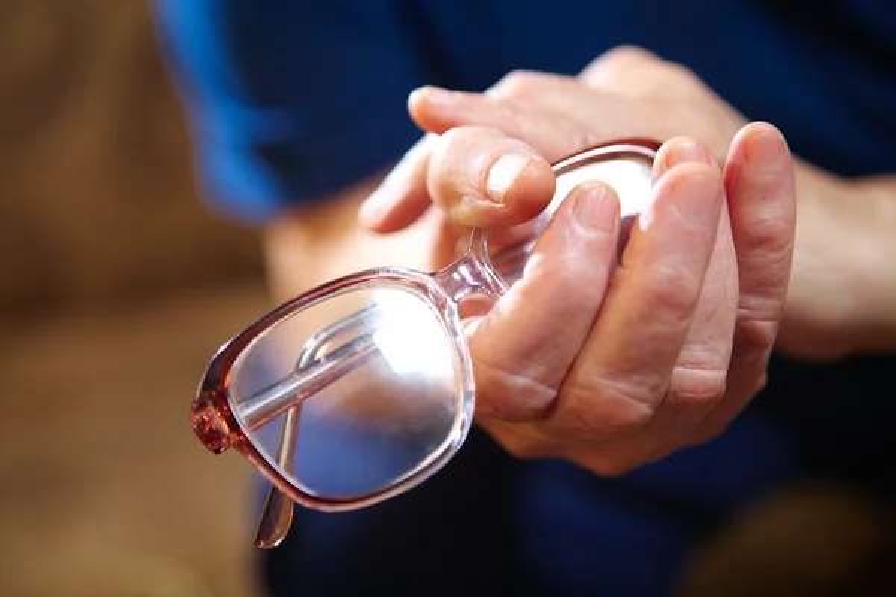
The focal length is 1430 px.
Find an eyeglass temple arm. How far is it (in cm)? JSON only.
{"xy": [290, 435], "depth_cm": 32.9}
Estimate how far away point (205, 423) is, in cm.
30.6
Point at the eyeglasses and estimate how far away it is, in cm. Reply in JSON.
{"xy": [375, 364], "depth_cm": 33.2}
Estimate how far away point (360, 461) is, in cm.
34.6
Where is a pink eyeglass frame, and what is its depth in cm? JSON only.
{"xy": [445, 300], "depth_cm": 31.7}
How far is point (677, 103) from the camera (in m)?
0.37
